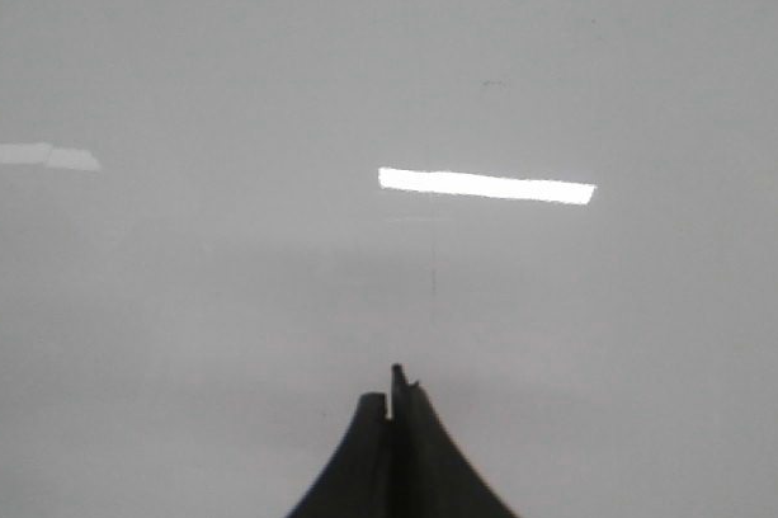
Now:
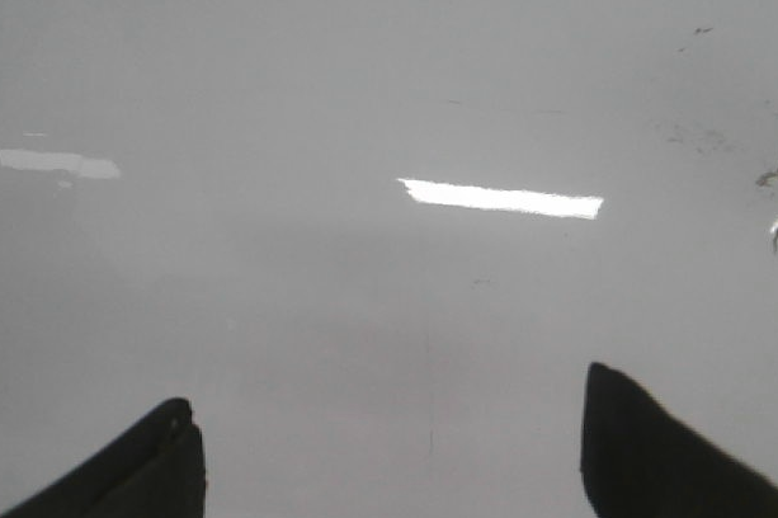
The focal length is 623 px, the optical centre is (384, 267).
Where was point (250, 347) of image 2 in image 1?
[212, 168]
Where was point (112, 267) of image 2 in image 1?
[43, 78]
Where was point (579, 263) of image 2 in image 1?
[609, 52]
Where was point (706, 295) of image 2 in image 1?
[761, 84]
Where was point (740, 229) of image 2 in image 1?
out of view
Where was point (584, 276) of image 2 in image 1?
[615, 67]
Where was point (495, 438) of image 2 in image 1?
[510, 265]
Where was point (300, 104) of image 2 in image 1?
out of view
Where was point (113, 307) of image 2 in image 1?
[45, 127]
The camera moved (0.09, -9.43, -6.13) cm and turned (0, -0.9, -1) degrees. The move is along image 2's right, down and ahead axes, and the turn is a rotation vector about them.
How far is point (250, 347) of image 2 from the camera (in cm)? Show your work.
Same point in image 1: (212, 168)
Lens distortion: small
Corrected for the turn = (212, 168) rotated by (0, 0.9, 1) degrees = (224, 166)
Shift in y = 166 − 347 = -181 px
Pixels from centre = 166 − 267 = -101 px
Depth = (focal length × move down − pixels from centre × move ahead) / shift = (623 × (-9.43) − (-101) × (-6.13)) / (-181) = (-5874.89 − 619.13) / (-181) = -6494.02 / (-181) = 35.9 cm
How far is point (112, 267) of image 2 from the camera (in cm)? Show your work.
Same point in image 1: (43, 78)
Lens distortion: small
Corrected for the turn = (43, 78) rotated by (0, 0.9, 1) degrees = (59, 74)
Shift in y = 74 − 267 = -193 px
Pixels from centre = 74 − 267 = -193 px
Depth = (focal length × move down − pixels from centre × move ahead) / shift = (623 × (-9.43) − (-193) × (-6.13)) / (-193) = (-5874.89 − 1183.09) / (-193) = -7057.98 / (-193) = 36.6 cm
